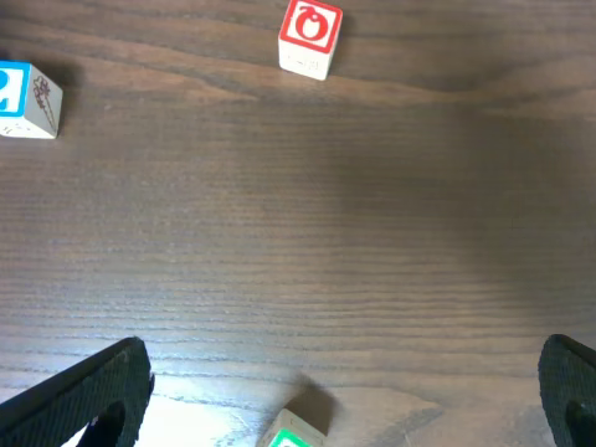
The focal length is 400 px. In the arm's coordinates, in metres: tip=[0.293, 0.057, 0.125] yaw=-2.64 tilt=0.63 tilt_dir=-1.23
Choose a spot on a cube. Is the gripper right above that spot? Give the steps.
Cube: at (311, 25)
Where the gripper would land: (311, 328)
Gap right in the picture ≈ -0.006 m
Gap up in the picture ≈ 0.164 m
Picture right, in the arm's axes = (cos(yaw), sin(yaw)) = (cos(-2.64), sin(-2.64)) = (-0.877, -0.481)
Picture up, in the arm's axes = (-sin(yaw), cos(yaw)) = (0.481, -0.877)
Move = gap right * picture right + gap up * picture up = -0.006 * (-0.877, -0.481) + 0.164 * (0.481, -0.877) = (0.084, -0.141) m
Goal = tip + move = (0.293, 0.057) + (0.084, -0.141) = (0.377, -0.084) m
Distance to move = sqrt(0.084^2 + (-0.141)^2) = 0.164 m
Lined up (within 0.02 m)? 0.164 >= 0.02, so no
